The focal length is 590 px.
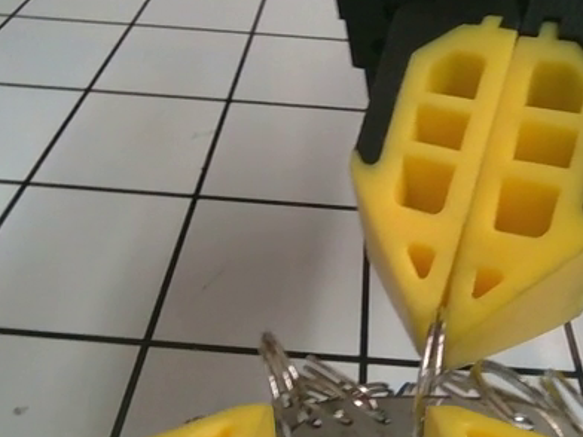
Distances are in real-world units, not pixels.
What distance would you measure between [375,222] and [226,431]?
0.048 metres

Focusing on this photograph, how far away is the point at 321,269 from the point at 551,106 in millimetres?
202

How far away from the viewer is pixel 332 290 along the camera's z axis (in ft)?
0.974

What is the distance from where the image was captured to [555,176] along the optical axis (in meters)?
0.102

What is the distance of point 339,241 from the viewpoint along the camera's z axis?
1.052ft

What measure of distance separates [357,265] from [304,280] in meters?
0.030

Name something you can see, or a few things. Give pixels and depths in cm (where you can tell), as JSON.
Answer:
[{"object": "keyring", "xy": [317, 402]}, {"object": "counter", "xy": [49, 232], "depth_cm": 32.7}]

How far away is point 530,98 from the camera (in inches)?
4.39

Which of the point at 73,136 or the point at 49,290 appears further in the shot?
the point at 73,136

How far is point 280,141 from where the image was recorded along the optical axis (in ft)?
1.261

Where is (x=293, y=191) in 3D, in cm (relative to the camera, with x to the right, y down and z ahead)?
(0.2, -1.6, 35.1)

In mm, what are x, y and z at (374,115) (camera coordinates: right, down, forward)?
(17, -21, 118)

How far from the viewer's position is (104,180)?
14.09 inches

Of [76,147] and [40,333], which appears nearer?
[40,333]

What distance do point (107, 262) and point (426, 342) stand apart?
0.240 m

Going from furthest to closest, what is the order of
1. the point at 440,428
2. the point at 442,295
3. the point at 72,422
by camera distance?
the point at 72,422 > the point at 442,295 > the point at 440,428

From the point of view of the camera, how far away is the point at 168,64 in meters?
0.452

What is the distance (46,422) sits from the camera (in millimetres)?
249
